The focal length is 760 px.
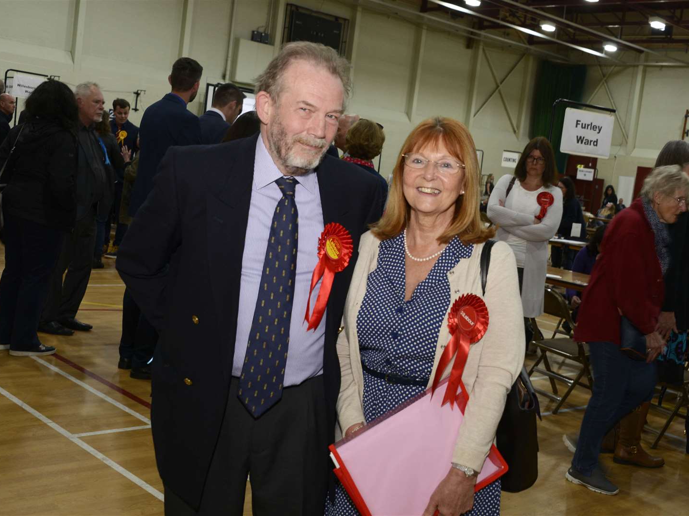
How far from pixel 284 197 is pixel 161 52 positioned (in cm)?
1373

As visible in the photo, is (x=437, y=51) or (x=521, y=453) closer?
(x=521, y=453)

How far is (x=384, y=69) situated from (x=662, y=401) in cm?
1386

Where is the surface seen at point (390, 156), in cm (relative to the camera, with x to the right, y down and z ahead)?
(114, -251, 1887)

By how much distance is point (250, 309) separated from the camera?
1854 millimetres

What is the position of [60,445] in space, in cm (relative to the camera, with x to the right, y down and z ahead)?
(-140, 92, 378)

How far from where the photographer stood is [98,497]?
3.26 metres

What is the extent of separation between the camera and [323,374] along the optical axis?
197cm

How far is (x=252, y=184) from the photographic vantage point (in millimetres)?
1902

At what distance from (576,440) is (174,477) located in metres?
3.40

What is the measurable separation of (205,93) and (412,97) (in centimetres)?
599

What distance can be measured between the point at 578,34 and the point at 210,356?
69.9ft

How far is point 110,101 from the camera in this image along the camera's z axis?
14.0 meters

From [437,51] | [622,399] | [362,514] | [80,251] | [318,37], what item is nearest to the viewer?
[362,514]

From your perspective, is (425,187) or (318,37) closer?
(425,187)

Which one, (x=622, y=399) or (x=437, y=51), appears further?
(x=437, y=51)

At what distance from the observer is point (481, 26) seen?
20.2 m

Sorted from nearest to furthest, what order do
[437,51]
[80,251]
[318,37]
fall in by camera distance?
[80,251] → [318,37] → [437,51]

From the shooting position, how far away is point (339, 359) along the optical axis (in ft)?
6.92

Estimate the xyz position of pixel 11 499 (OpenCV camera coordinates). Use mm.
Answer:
(-1363, 993, 3153)

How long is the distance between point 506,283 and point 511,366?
0.21 metres

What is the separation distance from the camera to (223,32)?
615 inches

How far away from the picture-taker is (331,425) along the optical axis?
1991 mm
